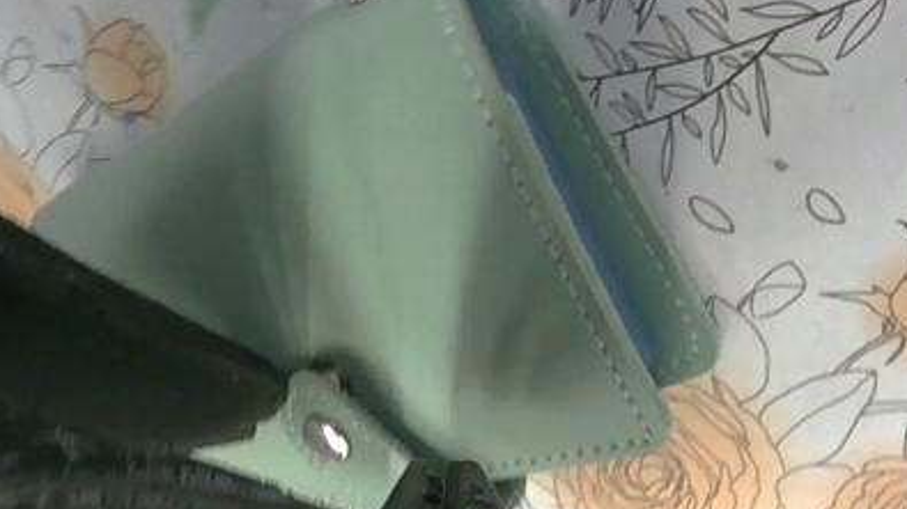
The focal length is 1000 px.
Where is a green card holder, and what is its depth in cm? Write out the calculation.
Pixel: (377, 212)
Edges: (249, 63), (542, 471)
Apparent span = sqrt((542 - 249)^2 + (471 - 63)^2) = 502 px
Physical span ≈ 7.7 cm
Distance from the camera = focal length * physical span / apparent span = 1000 * 7.7 / 502 = 15.3 cm
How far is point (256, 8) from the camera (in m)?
0.159
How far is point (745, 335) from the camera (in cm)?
15.0
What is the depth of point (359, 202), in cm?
14.9
